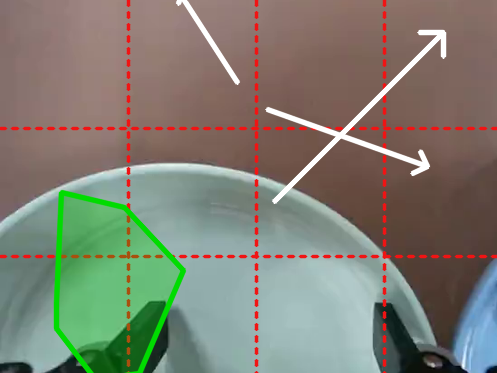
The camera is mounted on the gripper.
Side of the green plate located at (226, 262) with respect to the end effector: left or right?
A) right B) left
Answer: B
